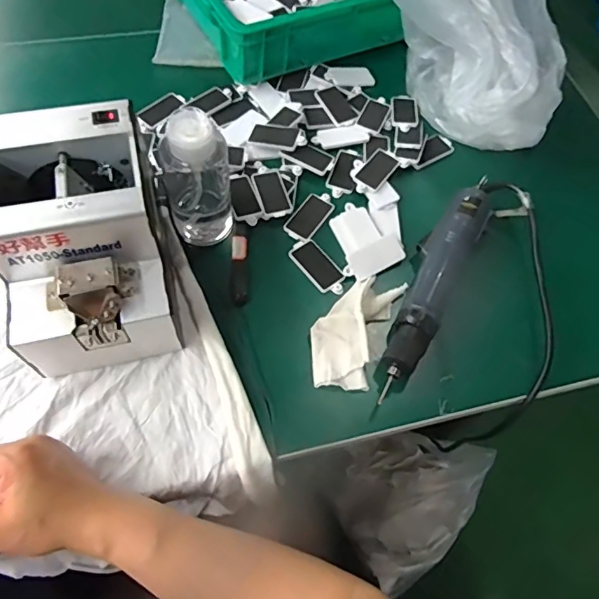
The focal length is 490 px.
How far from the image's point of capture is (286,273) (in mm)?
509

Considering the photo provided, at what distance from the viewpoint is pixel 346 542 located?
39.27 inches

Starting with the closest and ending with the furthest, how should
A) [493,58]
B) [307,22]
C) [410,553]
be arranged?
[493,58], [307,22], [410,553]

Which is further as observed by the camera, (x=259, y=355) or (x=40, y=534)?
(x=259, y=355)

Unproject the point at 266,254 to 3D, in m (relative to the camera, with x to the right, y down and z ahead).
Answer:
(-0.035, -0.047, 0.515)

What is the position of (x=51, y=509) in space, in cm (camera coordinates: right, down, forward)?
(-17.2, 14.5, 34.1)

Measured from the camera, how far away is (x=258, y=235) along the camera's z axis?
52.3 centimetres

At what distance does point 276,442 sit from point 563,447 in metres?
1.177

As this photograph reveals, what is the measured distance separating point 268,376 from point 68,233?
0.699 feet

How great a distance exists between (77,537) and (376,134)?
20.08 inches

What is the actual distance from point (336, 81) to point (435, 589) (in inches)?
50.68

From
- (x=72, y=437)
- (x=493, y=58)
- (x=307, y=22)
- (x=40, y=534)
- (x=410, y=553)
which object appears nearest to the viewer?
(x=40, y=534)

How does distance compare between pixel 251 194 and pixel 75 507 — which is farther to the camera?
pixel 251 194

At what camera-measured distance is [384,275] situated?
20.26 inches

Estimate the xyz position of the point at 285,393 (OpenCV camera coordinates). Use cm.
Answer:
(-1.3, 8.8, 45.8)

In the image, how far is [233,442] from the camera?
42.6 cm

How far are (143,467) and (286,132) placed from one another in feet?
1.269

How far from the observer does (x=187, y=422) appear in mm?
436

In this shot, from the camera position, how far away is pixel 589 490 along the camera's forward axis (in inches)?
48.37

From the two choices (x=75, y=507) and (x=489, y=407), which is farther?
(x=489, y=407)

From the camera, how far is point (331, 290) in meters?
0.505

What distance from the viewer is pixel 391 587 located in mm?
994

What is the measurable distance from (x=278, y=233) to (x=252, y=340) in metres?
0.122
